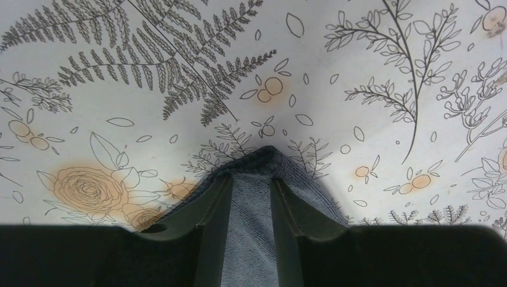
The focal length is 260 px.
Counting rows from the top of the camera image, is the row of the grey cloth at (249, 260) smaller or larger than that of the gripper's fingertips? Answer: larger
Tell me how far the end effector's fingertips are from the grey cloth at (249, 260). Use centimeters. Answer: 8.5 cm
